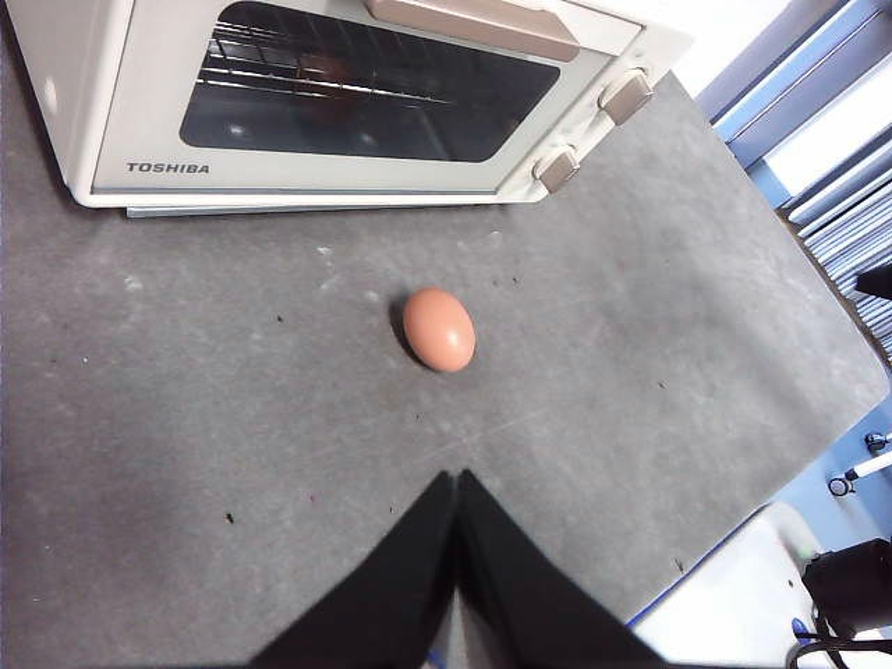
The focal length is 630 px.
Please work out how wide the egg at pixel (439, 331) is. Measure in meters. 0.044 meters
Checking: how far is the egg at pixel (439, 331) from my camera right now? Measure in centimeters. 40.4 centimeters
